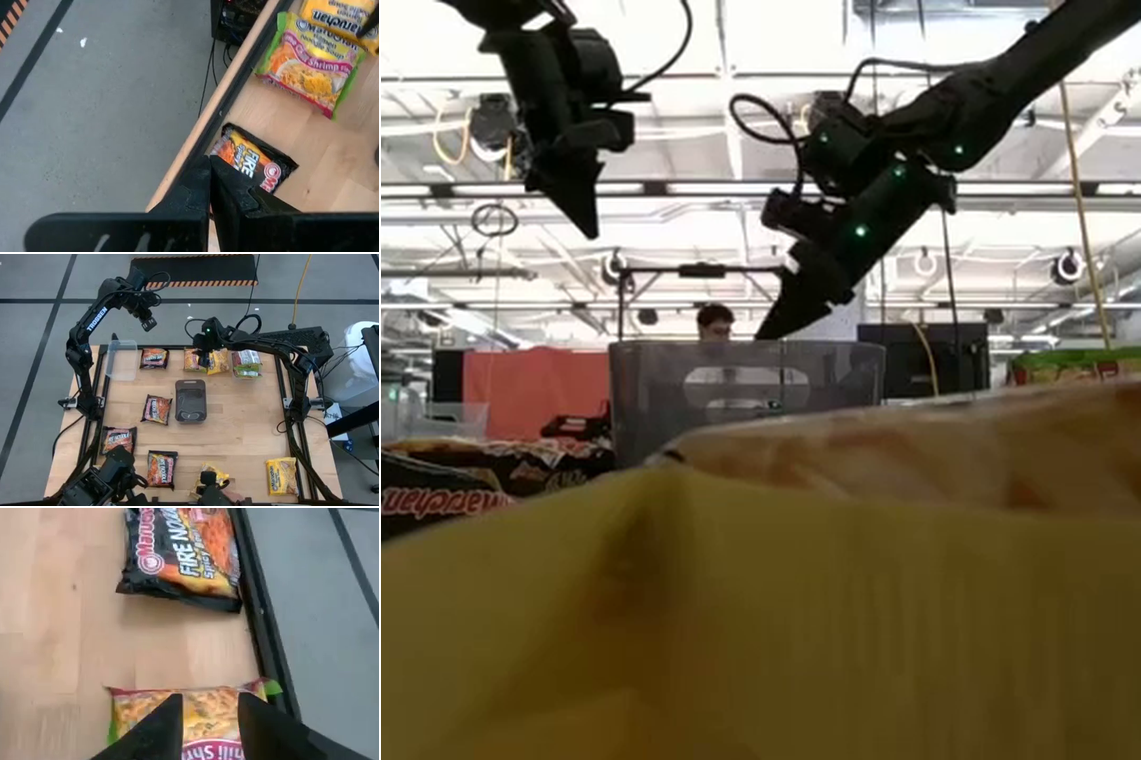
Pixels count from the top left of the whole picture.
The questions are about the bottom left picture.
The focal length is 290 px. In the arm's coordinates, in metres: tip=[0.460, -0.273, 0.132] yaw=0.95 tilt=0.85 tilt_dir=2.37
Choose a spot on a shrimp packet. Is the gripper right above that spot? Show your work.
Shrimp packet: at (206, 706)
Spot straight below the gripper: (166, 755)
Error right in the picture ≈ 0.023 m
Error up in the picture ≈ 0.029 m
Picture right, in the arm's axes = (cos(yaw), sin(yaw)) = (cos(0.95), sin(0.95)) = (0.582, 0.813)
Picture up, in the arm's axes = (-sin(yaw), cos(yaw)) = (-0.813, 0.582)
Move = error right × picture right + error up × picture up = 0.023 × (0.582, 0.813) + 0.029 × (-0.813, 0.582) = (-0.010, 0.036) m
New position = tip + move = (0.460, -0.273) + (-0.010, 0.036) = (0.450, -0.237) m
Length of the move = √((-0.010)² + 0.036²) = 0.037 m
Lined up (within 0.02 m)? 0.037 ≥ 0.02, so no
